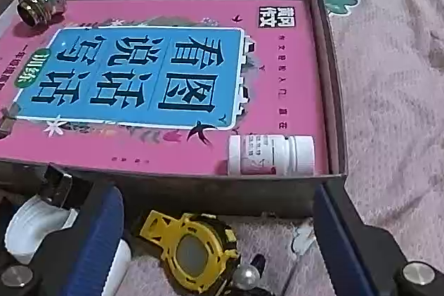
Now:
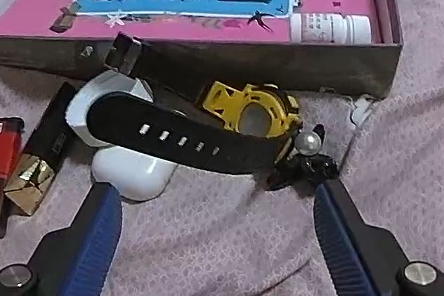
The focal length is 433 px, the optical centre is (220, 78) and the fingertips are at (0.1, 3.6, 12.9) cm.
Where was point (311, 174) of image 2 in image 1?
out of view
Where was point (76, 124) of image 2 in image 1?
[14, 252]
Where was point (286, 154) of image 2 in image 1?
[223, 292]
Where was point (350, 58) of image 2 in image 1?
[293, 185]
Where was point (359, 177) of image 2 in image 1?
out of view
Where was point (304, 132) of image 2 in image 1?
[242, 267]
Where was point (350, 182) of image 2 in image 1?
out of view
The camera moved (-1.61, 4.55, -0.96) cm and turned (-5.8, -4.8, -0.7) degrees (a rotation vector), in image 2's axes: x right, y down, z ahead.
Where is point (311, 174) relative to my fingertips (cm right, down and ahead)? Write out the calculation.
Match in image 1: out of view, so can't triangulate
Depth: about 20.9 cm
Right of the camera: about 4.5 cm
Down from the camera: about 4.8 cm
Offset = (right, down, depth) - fingertips = (4.5, 4.8, 20.9) - (0.1, 3.6, 12.9) = (4.4, 1.2, 8.0) cm
Would the fingertips close on that exact spot? no
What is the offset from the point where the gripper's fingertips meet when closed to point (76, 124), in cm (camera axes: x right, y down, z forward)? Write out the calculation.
Match in image 1: (14, 252)
Lens distortion: too large to triangulate
Depth: about 23.0 cm
Right of the camera: about -8.0 cm
Down from the camera: about 2.5 cm
Offset = (right, down, depth) - fingertips = (-8.0, 2.5, 23.0) - (0.1, 3.6, 12.9) = (-8.1, -1.1, 10.1) cm
Would the fingertips close on that exact spot? no
